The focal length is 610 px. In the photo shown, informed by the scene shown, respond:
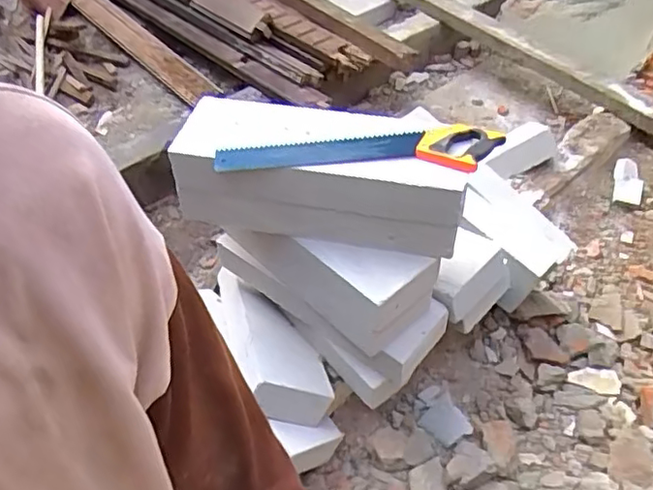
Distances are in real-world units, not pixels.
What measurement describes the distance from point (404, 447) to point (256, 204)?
0.829 m

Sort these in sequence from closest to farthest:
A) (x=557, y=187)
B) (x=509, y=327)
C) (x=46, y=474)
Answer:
(x=46, y=474), (x=509, y=327), (x=557, y=187)

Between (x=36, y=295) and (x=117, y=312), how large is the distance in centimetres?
3.6

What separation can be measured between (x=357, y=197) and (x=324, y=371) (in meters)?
0.554

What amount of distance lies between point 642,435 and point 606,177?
112.9 cm

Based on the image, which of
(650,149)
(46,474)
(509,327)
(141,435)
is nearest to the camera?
(46,474)

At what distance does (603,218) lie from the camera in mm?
2372

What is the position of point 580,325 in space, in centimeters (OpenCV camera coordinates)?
(84.4, 26.8, 203.5)

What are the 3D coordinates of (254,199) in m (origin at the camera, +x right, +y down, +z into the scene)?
(-0.157, -0.100, 1.336)

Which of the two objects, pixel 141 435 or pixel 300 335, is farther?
pixel 300 335

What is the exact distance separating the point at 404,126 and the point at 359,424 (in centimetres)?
88.2

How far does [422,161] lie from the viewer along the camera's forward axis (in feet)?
4.163

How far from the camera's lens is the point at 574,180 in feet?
7.818

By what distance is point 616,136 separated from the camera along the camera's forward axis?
265.5 centimetres

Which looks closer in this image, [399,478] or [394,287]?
[394,287]

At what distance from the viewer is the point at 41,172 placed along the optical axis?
0.724 ft

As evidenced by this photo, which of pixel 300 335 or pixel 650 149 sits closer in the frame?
pixel 300 335

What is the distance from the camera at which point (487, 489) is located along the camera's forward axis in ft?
5.347

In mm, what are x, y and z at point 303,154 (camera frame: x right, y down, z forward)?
(-48, -191, 1292)

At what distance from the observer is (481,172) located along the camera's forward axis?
6.629 feet

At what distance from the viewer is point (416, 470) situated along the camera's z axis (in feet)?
5.467

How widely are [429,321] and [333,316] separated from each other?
9.17 inches

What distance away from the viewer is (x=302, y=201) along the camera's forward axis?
133.5cm
